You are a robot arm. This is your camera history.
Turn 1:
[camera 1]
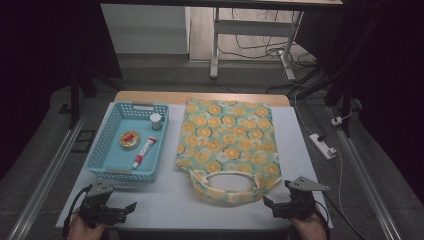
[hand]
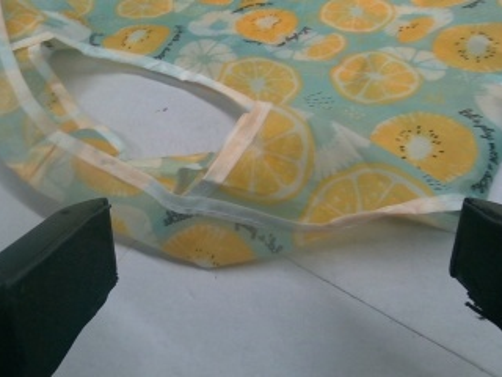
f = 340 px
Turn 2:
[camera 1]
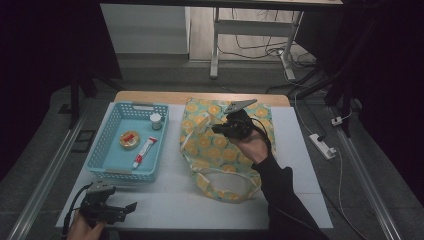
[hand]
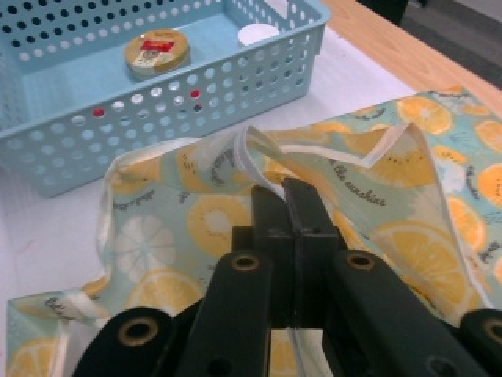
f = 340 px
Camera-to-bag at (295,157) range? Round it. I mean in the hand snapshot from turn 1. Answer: In camera coordinates, the bag at (295,157) has a depth of 0.15m.
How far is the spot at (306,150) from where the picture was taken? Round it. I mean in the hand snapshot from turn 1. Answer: The camera's distance to the spot at (306,150) comes out to 0.15m.
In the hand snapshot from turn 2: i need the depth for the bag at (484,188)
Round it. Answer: Relative to the camera, the bag at (484,188) sits at a depth of 0.27m.
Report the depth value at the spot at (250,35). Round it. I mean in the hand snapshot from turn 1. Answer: The spot at (250,35) sits 0.25m from the camera.
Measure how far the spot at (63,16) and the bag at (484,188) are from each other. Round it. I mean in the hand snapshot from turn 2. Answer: Between the spot at (63,16) and the bag at (484,188), the distance is 0.44m.
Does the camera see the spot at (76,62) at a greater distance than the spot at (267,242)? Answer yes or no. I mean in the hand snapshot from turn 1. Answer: Yes.
